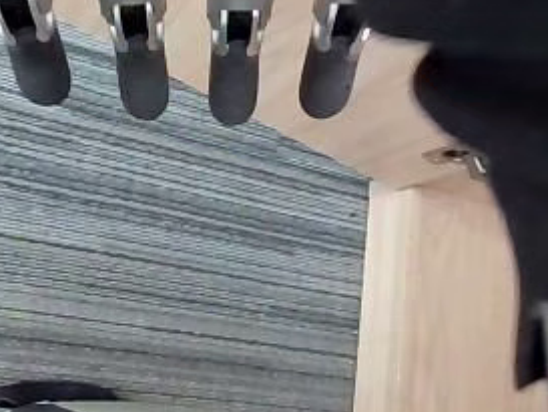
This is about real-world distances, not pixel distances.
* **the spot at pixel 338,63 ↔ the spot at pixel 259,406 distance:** 508 mm
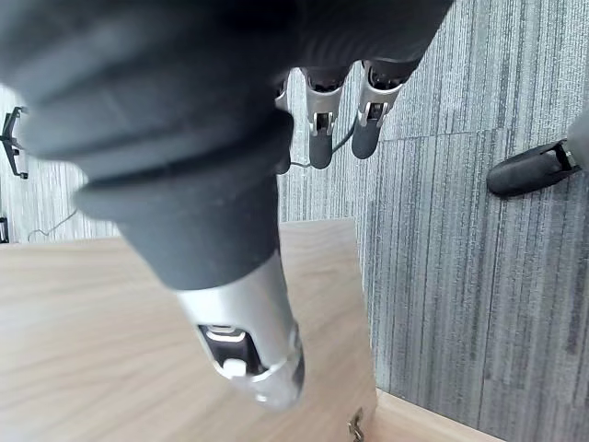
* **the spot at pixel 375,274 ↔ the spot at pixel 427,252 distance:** 130 mm
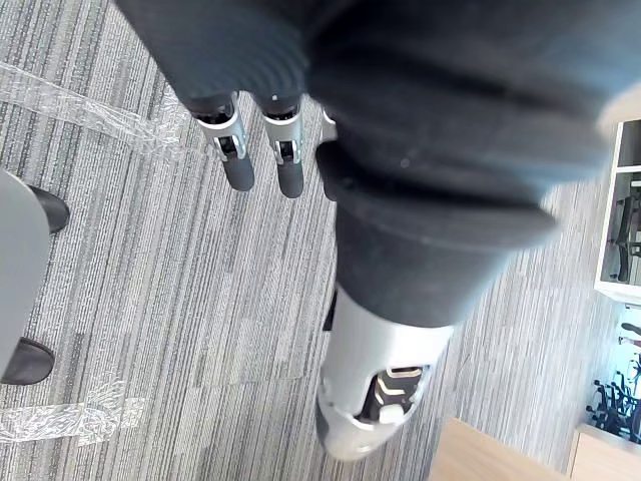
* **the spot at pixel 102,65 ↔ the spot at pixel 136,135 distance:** 110 mm
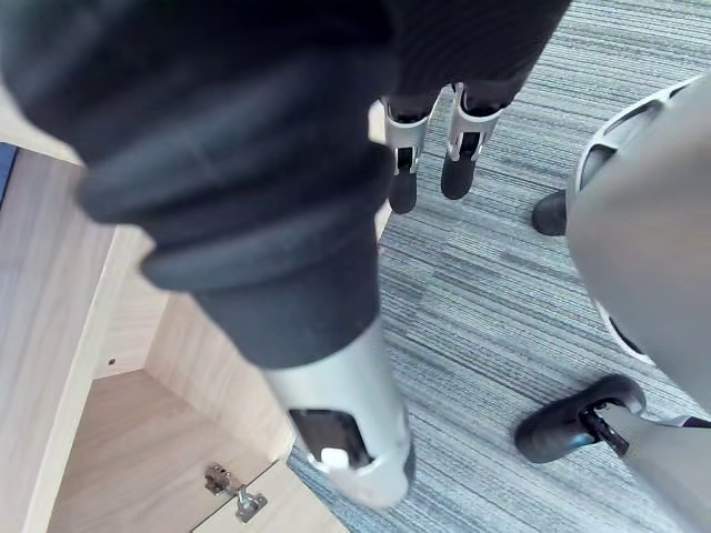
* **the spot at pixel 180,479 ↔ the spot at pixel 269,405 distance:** 167 mm
